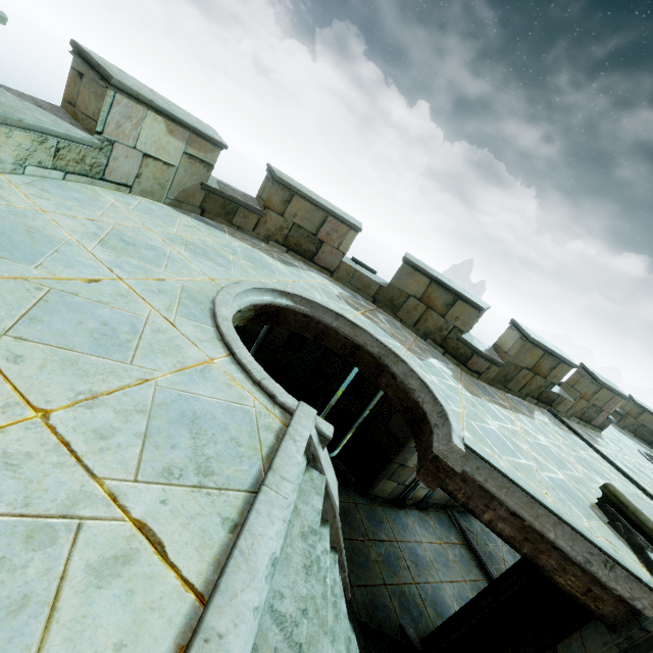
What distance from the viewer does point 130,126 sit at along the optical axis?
4.64m

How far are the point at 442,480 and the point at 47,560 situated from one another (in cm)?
376

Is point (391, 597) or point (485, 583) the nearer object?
point (391, 597)

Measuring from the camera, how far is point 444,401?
4.87 m

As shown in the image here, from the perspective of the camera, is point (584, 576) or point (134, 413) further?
point (584, 576)

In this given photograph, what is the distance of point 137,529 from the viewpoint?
1426 millimetres

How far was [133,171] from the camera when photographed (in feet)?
16.7

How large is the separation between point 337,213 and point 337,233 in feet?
1.53

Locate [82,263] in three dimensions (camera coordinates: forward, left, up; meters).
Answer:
(2.90, 2.17, 0.56)

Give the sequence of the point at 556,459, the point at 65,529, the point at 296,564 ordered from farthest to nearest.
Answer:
the point at 556,459 → the point at 296,564 → the point at 65,529

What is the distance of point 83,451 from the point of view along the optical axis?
158 centimetres

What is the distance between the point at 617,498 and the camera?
4617 millimetres

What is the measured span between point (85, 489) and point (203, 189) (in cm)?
599

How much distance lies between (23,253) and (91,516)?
2.31 m

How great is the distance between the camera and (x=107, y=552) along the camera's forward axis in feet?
4.28

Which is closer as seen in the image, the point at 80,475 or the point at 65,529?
the point at 65,529

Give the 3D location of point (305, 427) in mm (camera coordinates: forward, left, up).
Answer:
(2492, 160, -767)

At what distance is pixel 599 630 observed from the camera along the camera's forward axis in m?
3.67

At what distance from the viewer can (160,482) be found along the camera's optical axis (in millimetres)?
1652

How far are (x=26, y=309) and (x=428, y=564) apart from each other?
9717 mm

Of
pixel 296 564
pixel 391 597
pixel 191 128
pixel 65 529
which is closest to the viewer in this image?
pixel 65 529

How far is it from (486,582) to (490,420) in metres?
6.41

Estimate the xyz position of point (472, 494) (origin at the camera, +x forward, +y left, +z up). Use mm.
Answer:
(3896, -1747, -2003)
